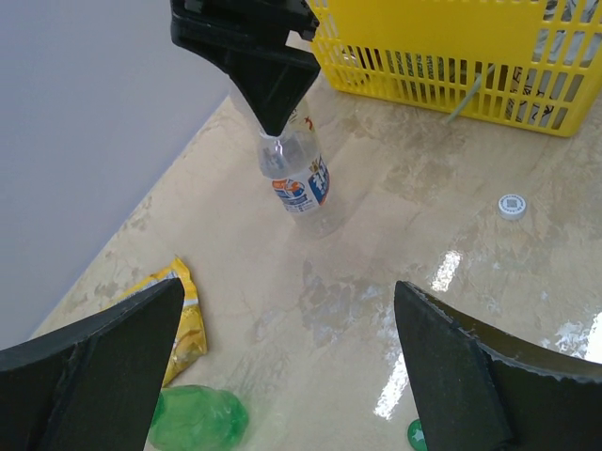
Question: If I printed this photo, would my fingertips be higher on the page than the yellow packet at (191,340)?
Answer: Yep.

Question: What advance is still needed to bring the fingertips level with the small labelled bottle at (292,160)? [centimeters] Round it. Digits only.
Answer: 23

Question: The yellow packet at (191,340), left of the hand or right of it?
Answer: left

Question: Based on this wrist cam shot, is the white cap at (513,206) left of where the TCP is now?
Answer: Nope.

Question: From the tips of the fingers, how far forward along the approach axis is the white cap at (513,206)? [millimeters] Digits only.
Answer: 224

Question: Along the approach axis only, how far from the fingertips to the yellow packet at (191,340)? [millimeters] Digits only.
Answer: 118

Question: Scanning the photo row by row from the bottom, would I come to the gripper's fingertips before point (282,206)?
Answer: Yep.

